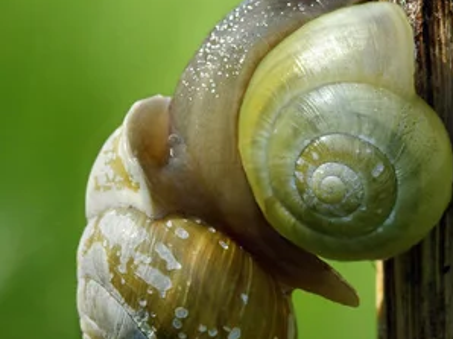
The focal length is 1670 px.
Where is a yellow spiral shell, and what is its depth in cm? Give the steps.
Pixel: (345, 137)
Edge pixels: (327, 15), (364, 256)
Apparent size = √((364 − 327)² + (256 − 15)²) = 244 px
Physical size ≈ 1.8 cm
Depth = focal length × physical size / apparent size = 1670 × 1.8 / 244 = 12.3 cm
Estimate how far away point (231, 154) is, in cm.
13.7
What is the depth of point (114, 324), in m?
0.14
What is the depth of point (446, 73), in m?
0.12
